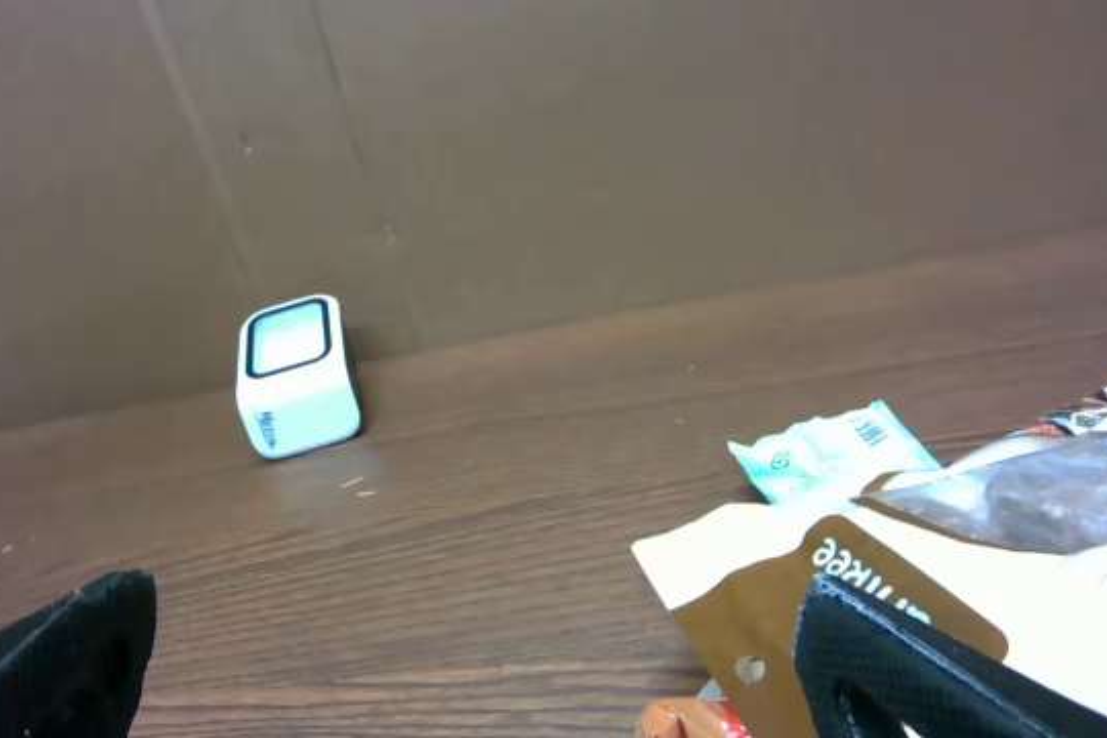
* **the white box scanner @ (298, 398) - width:** 0.095 m
* **the white box scanner @ (298, 398) z-depth:** 0.523 m
